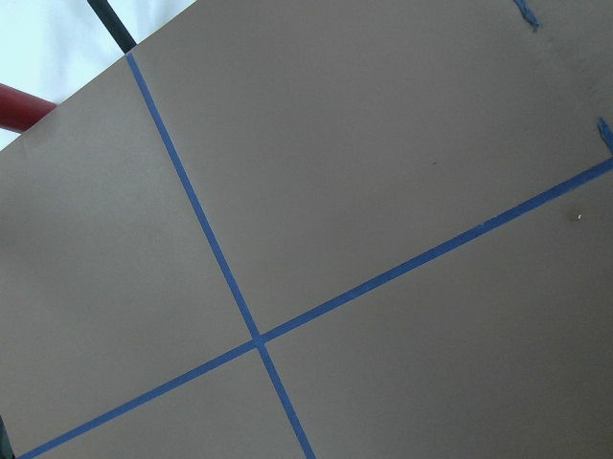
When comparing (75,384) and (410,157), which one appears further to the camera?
(75,384)

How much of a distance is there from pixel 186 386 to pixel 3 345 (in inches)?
11.35

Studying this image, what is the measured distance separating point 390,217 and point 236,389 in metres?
0.258

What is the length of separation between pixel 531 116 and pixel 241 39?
1.068ft

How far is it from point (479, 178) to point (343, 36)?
0.210m

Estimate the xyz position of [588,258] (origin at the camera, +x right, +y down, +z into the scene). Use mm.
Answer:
(257, 24, 406)

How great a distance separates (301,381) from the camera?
48.1 cm

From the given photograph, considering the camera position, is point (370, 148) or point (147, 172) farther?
point (147, 172)

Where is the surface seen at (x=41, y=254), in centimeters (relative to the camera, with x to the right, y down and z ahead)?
(-35.4, 3.0, 59.4)

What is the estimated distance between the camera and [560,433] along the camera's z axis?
40.6 centimetres

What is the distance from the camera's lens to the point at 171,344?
1.737 feet

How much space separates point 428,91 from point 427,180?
91mm

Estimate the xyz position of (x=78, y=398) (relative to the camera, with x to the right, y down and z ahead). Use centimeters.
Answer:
(-29.2, 21.2, 56.6)

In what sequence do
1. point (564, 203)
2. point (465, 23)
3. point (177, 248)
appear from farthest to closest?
point (177, 248) → point (465, 23) → point (564, 203)

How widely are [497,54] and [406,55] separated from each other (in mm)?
88

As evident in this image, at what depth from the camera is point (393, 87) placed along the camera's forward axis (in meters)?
0.465

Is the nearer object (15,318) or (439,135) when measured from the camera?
(439,135)

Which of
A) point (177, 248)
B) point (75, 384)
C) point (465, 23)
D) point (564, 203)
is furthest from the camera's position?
point (75, 384)

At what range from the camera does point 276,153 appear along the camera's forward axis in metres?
0.501

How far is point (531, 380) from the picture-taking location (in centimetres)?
41.5

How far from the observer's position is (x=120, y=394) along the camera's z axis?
54.8 cm

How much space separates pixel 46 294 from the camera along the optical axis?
0.589 metres

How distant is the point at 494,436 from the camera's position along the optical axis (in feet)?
1.386
